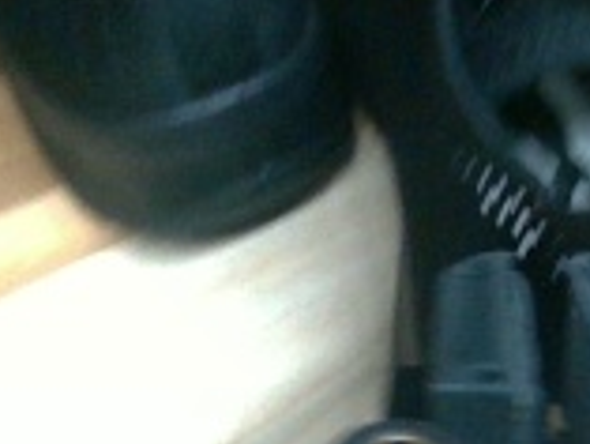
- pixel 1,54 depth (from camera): 23.7 cm
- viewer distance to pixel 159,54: 19.9 cm
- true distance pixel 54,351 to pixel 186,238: 4.7 cm
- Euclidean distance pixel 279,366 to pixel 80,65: 8.9 cm
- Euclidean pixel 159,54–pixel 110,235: 7.1 cm
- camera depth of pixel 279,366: 22.5 cm
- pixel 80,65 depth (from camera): 20.9 cm
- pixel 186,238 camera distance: 25.2 cm
